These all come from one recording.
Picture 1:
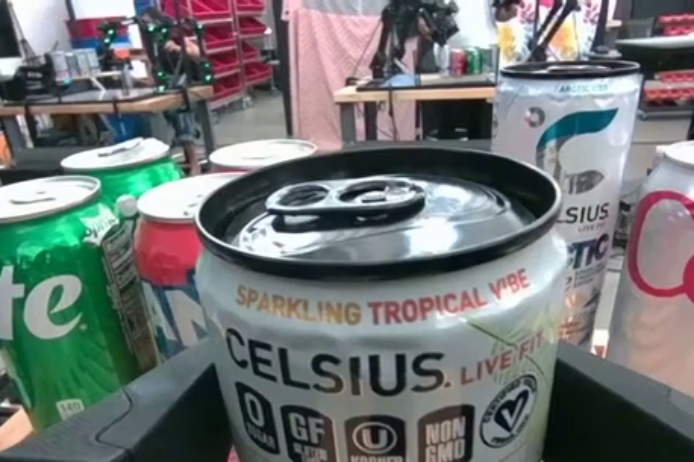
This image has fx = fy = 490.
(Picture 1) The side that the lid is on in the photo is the left.
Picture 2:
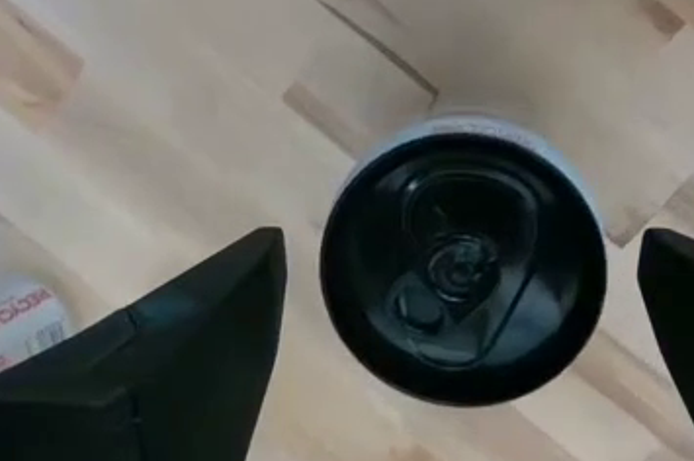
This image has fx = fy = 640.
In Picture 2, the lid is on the right.
